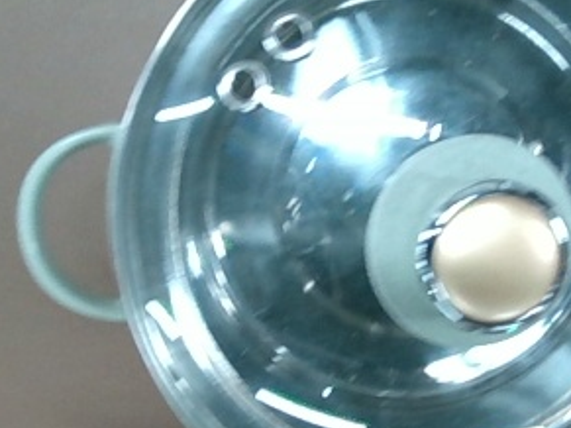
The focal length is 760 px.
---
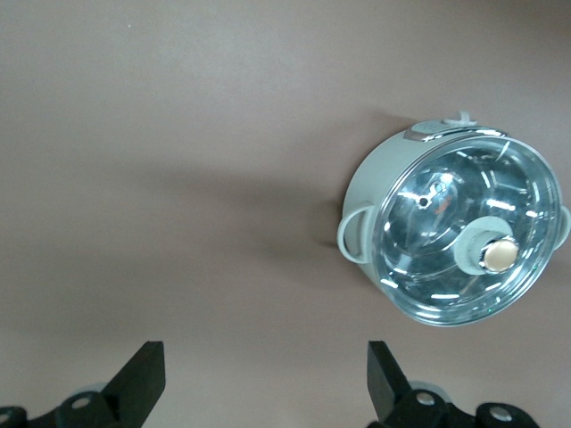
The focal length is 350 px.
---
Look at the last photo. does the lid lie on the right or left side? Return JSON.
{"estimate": "right"}
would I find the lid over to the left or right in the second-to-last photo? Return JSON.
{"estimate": "right"}
